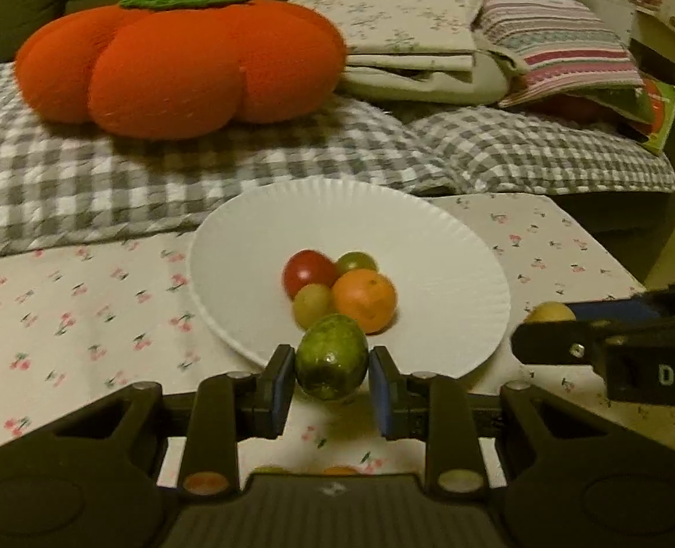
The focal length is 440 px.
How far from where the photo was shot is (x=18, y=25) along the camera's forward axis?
21.04 inches

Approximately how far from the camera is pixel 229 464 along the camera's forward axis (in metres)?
0.068

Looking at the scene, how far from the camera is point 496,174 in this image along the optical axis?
17.66 inches

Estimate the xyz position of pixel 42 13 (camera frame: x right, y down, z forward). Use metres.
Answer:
(-0.551, -0.477, 0.554)

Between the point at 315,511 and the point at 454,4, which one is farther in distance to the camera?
the point at 454,4

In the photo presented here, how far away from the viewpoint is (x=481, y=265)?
30.5cm

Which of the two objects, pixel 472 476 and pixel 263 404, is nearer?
pixel 472 476

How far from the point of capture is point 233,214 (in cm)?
31.0

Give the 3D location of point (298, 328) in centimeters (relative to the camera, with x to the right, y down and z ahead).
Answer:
(-2.4, 3.4, 26.4)

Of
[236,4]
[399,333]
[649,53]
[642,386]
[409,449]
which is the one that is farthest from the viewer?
[649,53]

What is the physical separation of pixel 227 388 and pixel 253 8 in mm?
386

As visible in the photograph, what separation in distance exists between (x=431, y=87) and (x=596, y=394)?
0.439 meters

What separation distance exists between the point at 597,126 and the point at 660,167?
0.153m

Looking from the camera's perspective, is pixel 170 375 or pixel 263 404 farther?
pixel 170 375

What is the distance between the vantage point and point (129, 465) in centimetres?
6.2

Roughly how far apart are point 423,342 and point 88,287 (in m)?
0.233

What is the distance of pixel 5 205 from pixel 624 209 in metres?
0.850

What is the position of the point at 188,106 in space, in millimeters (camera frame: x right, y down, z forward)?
(-116, -129, 305)

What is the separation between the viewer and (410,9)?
0.560m

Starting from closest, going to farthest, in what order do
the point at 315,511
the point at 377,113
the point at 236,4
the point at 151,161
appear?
the point at 315,511
the point at 151,161
the point at 236,4
the point at 377,113

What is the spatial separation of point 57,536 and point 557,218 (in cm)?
48.0

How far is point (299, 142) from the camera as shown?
0.397 meters

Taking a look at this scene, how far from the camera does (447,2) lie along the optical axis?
1.803 ft
